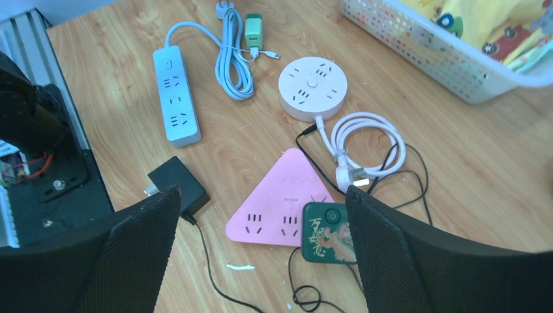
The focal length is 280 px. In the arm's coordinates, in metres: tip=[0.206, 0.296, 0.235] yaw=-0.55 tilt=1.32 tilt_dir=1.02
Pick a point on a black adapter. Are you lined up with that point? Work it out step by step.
Black adapter: pixel (171, 174)
Going straight down, the gripper lands at: (272, 245)
Gap right in the image: about -0.129 m
Gap up in the image: about 0.088 m
Image right, in the arm's axes = (cos(yaw), sin(yaw)) = (cos(-0.55), sin(-0.55)) = (0.853, -0.523)
Image up, in the arm's axes = (-sin(yaw), cos(yaw)) = (0.523, 0.853)
Move = gap right * image right + gap up * image up = -0.129 * (0.853, -0.523) + 0.088 * (0.523, 0.853) = (-0.064, 0.143) m
New position = tip + move = (0.206, 0.296) + (-0.064, 0.143) = (0.142, 0.439) m
Length of the move = sqrt((-0.064)^2 + 0.143^2) = 0.157 m
Lined up (within 0.02 m)? 0.157 >= 0.02, so no
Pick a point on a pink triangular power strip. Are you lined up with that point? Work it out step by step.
Pink triangular power strip: pixel (263, 223)
Going straight down, the gripper lands at: (272, 245)
Gap right in the image: about -0.009 m
Gap up in the image: about 0.025 m
Image right, in the arm's axes = (cos(yaw), sin(yaw)) = (cos(-0.55), sin(-0.55)) = (0.853, -0.523)
Image up, in the arm's axes = (-sin(yaw), cos(yaw)) = (0.523, 0.853)
Move = gap right * image right + gap up * image up = -0.009 * (0.853, -0.523) + 0.025 * (0.523, 0.853) = (0.005, 0.026) m
New position = tip + move = (0.206, 0.296) + (0.005, 0.026) = (0.211, 0.322) m
Length of the move = sqrt(0.005^2 + 0.026^2) = 0.026 m
Lined up (within 0.02 m)? 0.026 >= 0.02, so no
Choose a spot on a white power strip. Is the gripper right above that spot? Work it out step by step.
White power strip: pixel (183, 134)
Going straight down, the gripper lands at: (272, 245)
Gap right in the image: about -0.123 m
Gap up in the image: about 0.149 m
Image right, in the arm's axes = (cos(yaw), sin(yaw)) = (cos(-0.55), sin(-0.55)) = (0.853, -0.523)
Image up, in the arm's axes = (-sin(yaw), cos(yaw)) = (0.523, 0.853)
Move = gap right * image right + gap up * image up = -0.123 * (0.853, -0.523) + 0.149 * (0.523, 0.853) = (-0.027, 0.191) m
New position = tip + move = (0.206, 0.296) + (-0.027, 0.191) = (0.179, 0.487) m
Length of the move = sqrt((-0.027)^2 + 0.191^2) = 0.193 m
Lined up (within 0.02 m)? 0.193 >= 0.02, so no
